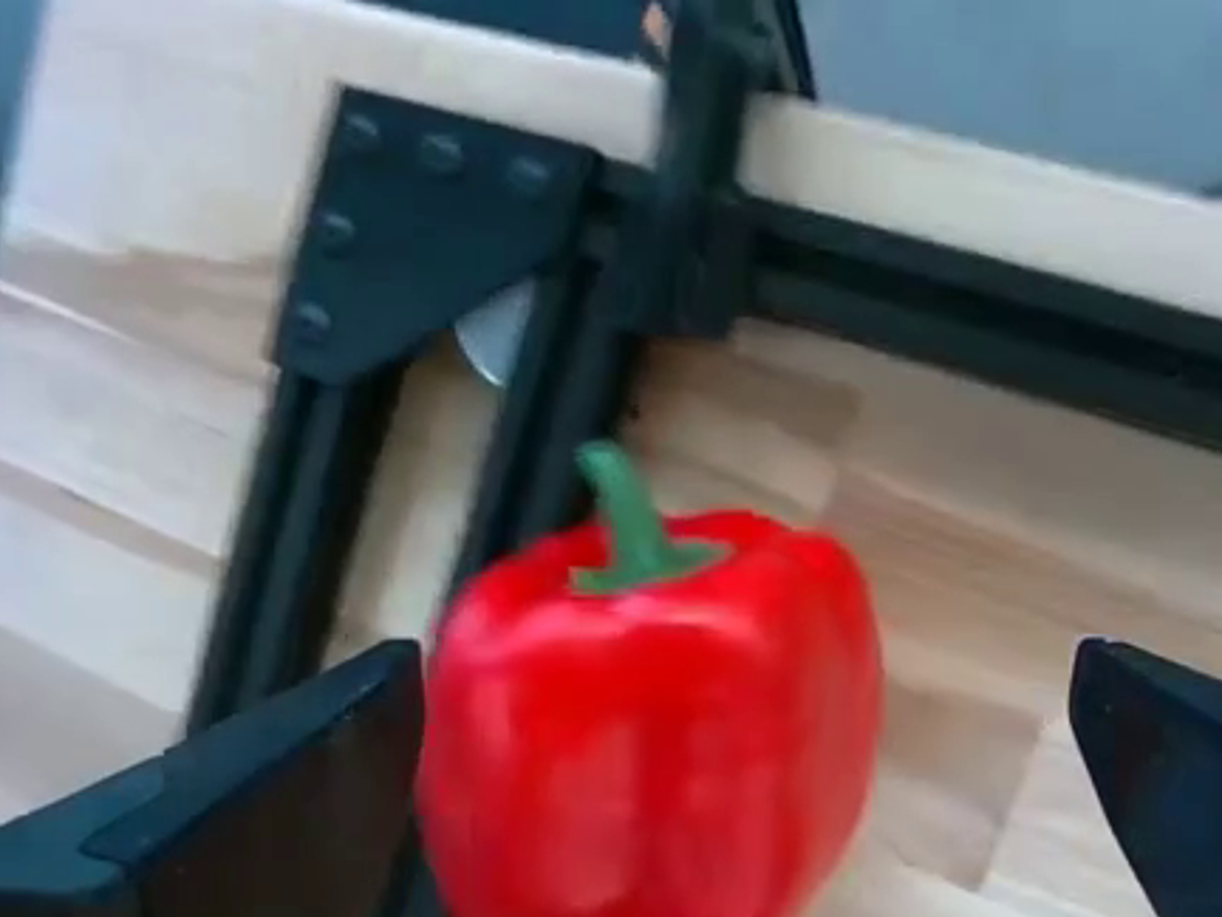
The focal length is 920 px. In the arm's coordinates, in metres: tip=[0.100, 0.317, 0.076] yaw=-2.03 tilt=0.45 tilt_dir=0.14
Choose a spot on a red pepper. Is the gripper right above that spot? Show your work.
Red pepper: at (649, 748)
Where the gripper would land: (781, 657)
Offset right in the picture ≈ -0.018 m
Offset up in the picture ≈ -0.013 m
Picture right, in the arm's axes = (cos(yaw), sin(yaw)) = (cos(-2.03), sin(-2.03)) = (-0.443, -0.896)
Picture up, in the arm's axes = (-sin(yaw), cos(yaw)) = (0.896, -0.443)
Move = offset right · picture right + offset up · picture up = -0.018 · (-0.443, -0.896) + (-0.013) · (0.896, -0.443) = (-0.004, 0.022) m
Goal = tip + move = (0.100, 0.317) + (-0.004, 0.022) = (0.096, 0.339) m
Length of the move = √((-0.004)² + 0.022²) = 0.022 m
Lined up (within 0.02 m)? 0.022 ≥ 0.02, so no
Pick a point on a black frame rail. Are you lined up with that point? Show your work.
Black frame rail: at (533, 431)
Where the gripper would land: (781, 657)
Offset right in the picture ≈ -0.059 m
Offset up in the picture ≈ 0.039 m
Picture right, in the arm's axes = (cos(yaw), sin(yaw)) = (cos(-2.03), sin(-2.03)) = (-0.443, -0.896)
Picture up, in the arm's axes = (-sin(yaw), cos(yaw)) = (0.896, -0.443)
Move = offset right · picture right + offset up · picture up = -0.059 · (-0.443, -0.896) + 0.039 · (0.896, -0.443) = (0.061, 0.036) m
Goal = tip + move = (0.100, 0.317) + (0.061, 0.036) = (0.161, 0.353) m
Length of the move = √(0.061² + 0.036²) = 0.071 m
Lined up (within 0.02 m)? 0.071 ≥ 0.02, so no
